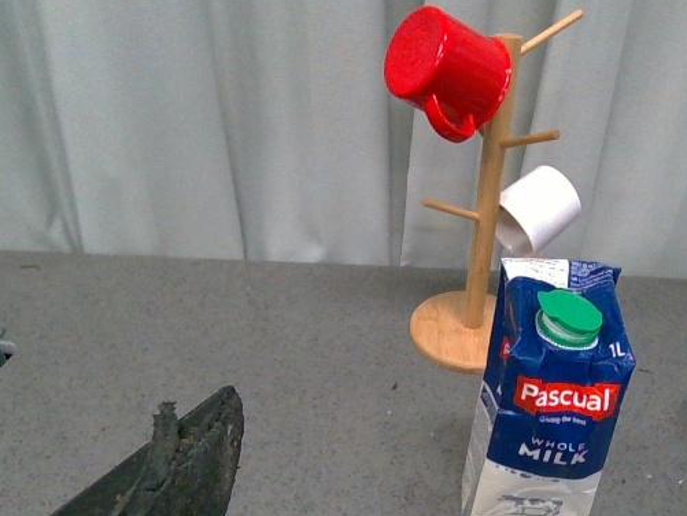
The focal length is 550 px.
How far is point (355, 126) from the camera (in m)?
0.603
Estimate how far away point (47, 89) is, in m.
0.590
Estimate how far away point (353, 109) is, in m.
0.592
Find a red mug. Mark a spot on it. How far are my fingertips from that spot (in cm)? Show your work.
Where the fingertips would meet: pixel (471, 408), depth ~ 10.2 cm
Red mug: pixel (449, 69), depth ~ 37.9 cm
Ahead = object depth - fingertip depth = 37.9 - 10.2 = 27.7 cm
Right of the fingertips ~ 1.3 cm
Down from the fingertips ~ -18.4 cm
Total distance = sqrt(ahead**2 + right**2 + down**2) = sqrt(27.7**2 + 1.3**2 + (-18.4)**2) = 33.3 cm
